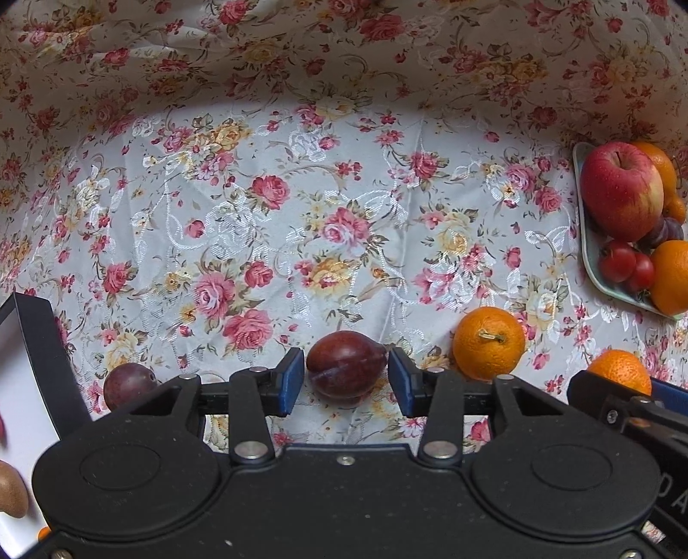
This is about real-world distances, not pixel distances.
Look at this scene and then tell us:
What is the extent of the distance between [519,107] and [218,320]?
0.279 meters

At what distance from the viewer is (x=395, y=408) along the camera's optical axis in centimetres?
17.4

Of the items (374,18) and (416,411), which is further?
(374,18)

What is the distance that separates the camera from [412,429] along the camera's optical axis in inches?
6.74

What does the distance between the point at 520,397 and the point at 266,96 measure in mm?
254

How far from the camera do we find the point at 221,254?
0.617 feet

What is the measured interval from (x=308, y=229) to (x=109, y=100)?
0.782ft

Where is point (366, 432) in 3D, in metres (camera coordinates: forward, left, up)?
(0.169, -0.011, -0.087)

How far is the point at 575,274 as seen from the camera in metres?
0.200

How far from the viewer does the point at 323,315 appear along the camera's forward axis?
183mm

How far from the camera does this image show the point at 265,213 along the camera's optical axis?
7.69 inches

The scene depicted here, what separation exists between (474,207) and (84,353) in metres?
0.295

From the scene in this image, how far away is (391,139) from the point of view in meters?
0.213

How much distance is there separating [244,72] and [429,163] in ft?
0.544

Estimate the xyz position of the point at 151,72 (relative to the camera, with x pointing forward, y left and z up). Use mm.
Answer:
(184, 160, 169)

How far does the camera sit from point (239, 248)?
18.9 cm

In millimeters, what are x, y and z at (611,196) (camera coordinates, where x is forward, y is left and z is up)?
(164, -187, 59)

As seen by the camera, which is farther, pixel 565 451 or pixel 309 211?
pixel 309 211

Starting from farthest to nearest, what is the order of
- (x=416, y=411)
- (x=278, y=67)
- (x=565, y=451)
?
(x=278, y=67), (x=416, y=411), (x=565, y=451)

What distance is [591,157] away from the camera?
178 millimetres

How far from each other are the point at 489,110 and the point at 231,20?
0.210m

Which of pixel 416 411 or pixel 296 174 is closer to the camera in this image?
pixel 416 411

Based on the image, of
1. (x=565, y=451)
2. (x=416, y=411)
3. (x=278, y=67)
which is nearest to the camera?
(x=565, y=451)
